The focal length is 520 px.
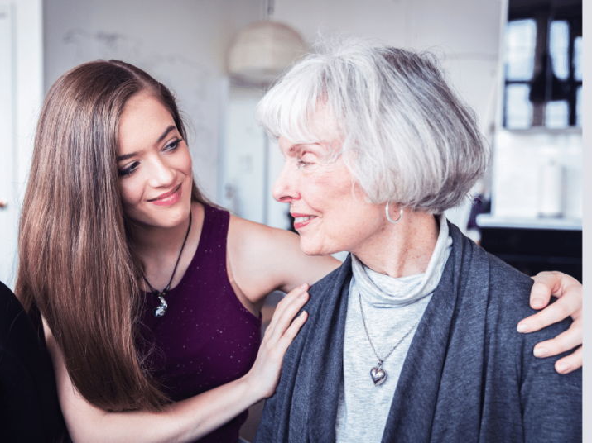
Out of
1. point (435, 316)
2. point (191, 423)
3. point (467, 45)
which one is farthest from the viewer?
point (467, 45)

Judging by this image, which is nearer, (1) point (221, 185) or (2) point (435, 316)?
(2) point (435, 316)

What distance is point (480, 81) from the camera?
4386mm

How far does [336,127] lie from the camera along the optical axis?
0.93m

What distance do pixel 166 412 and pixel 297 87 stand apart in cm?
81

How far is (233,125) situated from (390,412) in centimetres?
409

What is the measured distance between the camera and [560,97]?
374cm

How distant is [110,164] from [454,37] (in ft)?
13.4

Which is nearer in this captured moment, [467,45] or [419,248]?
[419,248]

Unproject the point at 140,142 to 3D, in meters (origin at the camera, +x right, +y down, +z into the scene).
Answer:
(-0.35, -0.18, 1.16)

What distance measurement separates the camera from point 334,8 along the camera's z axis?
493 cm

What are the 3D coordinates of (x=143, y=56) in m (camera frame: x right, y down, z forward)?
(-1.07, -1.16, 3.59)

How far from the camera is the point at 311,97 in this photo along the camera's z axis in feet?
3.09

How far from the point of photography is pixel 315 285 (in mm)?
1206

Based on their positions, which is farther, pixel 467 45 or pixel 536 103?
pixel 467 45

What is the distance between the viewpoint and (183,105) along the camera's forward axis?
4035 millimetres

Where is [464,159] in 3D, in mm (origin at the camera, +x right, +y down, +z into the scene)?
(298, -111, 957)

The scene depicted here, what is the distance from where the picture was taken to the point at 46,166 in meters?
1.16

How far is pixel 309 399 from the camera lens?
1.02 m

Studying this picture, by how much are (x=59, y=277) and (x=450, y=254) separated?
865mm

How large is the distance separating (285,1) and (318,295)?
4.67m

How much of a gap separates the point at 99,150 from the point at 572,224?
10.1 ft

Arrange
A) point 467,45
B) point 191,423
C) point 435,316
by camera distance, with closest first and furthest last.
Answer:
point 435,316 < point 191,423 < point 467,45
